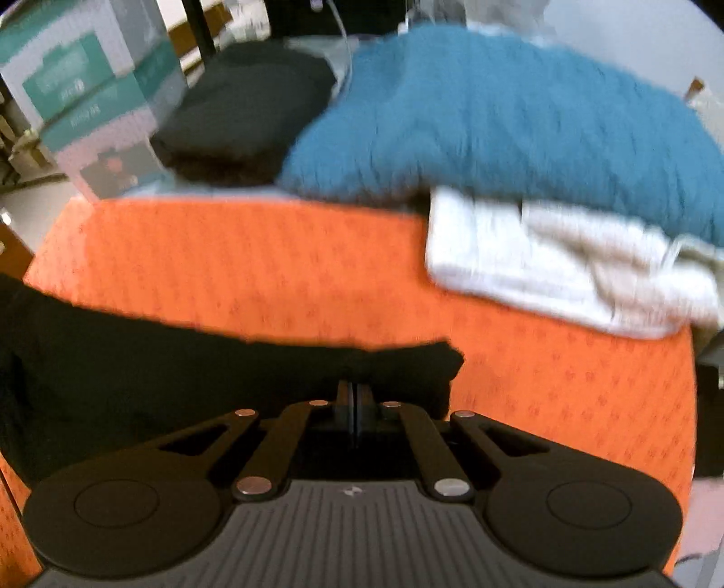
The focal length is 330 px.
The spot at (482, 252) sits 20.7 centimetres from the camera.
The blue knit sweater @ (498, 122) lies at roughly 18.4 centimetres from the camera.
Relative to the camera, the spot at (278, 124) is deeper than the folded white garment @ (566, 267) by 6.4 centimetres.
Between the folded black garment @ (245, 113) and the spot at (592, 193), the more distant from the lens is the folded black garment @ (245, 113).
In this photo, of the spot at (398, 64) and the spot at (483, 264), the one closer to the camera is the spot at (483, 264).
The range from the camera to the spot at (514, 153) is 17.9 centimetres.
